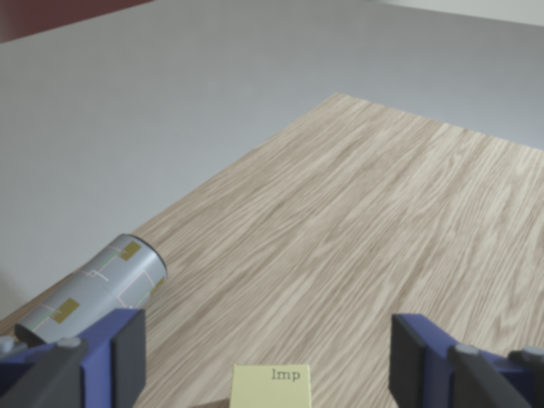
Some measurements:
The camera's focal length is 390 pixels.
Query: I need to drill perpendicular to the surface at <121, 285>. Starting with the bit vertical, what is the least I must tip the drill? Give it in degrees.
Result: About 48°
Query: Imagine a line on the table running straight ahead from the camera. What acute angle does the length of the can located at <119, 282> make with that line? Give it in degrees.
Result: About 31°
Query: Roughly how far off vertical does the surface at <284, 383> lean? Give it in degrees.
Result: About 90°
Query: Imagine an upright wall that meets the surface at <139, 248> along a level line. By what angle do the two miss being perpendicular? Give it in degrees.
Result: About 26°
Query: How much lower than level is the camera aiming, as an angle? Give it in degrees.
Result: About 41°
